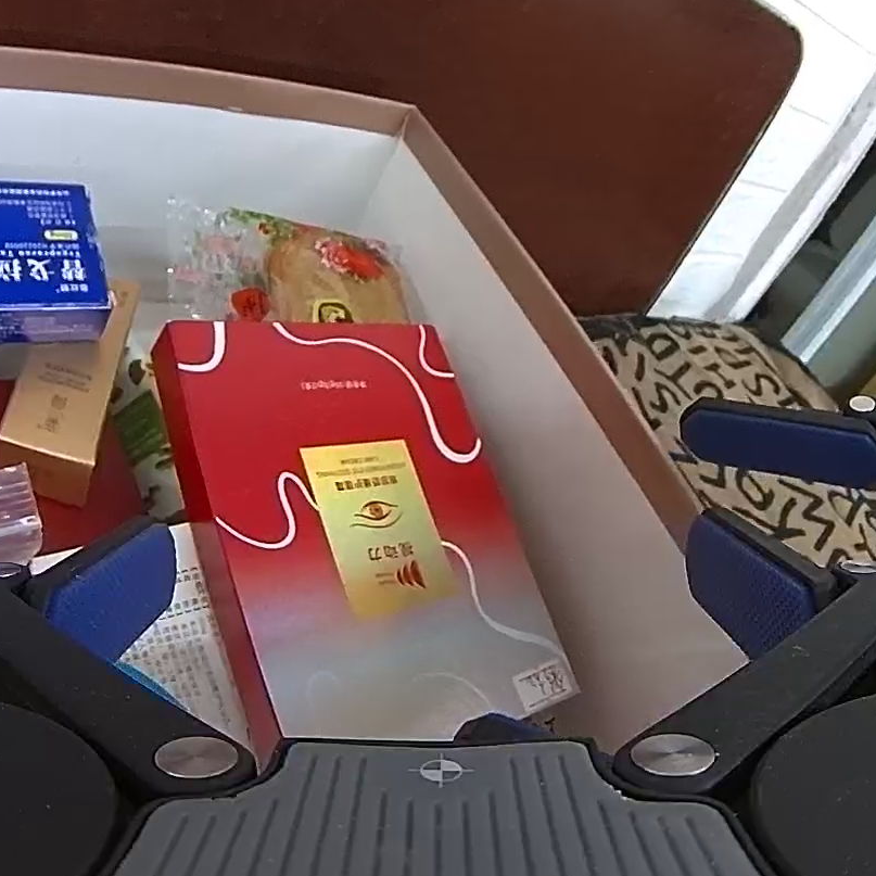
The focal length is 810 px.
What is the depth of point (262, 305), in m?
0.277
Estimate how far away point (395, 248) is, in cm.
33.8
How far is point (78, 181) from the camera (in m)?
0.272
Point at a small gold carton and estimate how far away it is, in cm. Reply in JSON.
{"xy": [66, 405], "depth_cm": 22.7}
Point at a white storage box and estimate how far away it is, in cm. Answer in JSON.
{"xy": [207, 155], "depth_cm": 29.8}
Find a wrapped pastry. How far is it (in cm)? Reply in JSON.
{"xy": [321, 275], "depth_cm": 30.0}
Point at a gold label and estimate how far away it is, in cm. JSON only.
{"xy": [370, 524], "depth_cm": 22.7}
